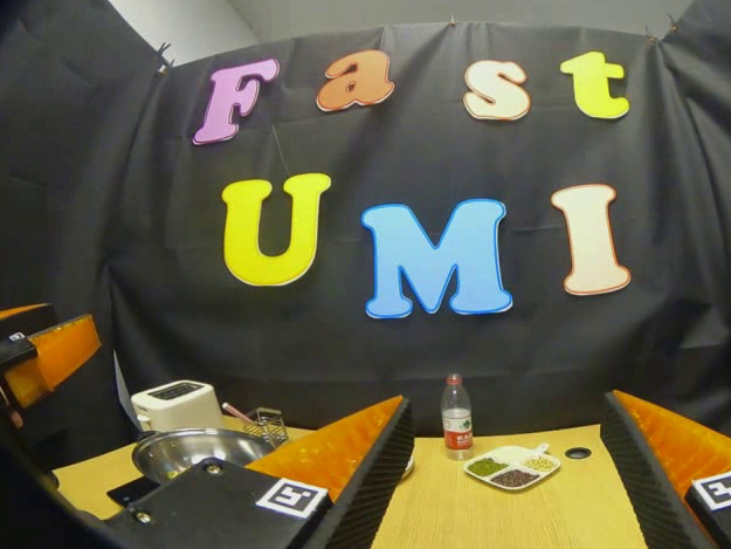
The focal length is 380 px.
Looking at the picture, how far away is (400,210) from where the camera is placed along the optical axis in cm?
91.5

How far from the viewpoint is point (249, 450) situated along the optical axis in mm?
592

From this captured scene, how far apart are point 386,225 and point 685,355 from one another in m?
0.82

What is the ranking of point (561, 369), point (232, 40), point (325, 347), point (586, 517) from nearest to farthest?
point (586, 517) → point (561, 369) → point (325, 347) → point (232, 40)

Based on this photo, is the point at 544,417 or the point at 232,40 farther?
the point at 232,40

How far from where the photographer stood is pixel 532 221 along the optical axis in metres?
0.82

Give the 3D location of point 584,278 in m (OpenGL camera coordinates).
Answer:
(0.500, -0.016, -0.762)

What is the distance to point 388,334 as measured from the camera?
0.90 m

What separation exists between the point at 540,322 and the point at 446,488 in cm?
47.9

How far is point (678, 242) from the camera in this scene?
2.164 feet

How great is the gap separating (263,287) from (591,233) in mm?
852

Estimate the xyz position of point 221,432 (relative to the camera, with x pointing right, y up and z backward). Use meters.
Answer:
(-0.301, -0.330, -0.622)

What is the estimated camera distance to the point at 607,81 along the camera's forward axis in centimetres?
79.0

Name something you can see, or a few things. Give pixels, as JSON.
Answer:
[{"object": "white toaster", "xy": [176, 404]}, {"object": "pot", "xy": [198, 450]}, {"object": "water bottle", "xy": [456, 416]}]

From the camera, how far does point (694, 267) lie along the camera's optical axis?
0.62m

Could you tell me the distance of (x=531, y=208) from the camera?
0.82 metres

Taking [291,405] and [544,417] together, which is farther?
[291,405]

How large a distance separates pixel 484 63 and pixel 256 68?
0.79 meters
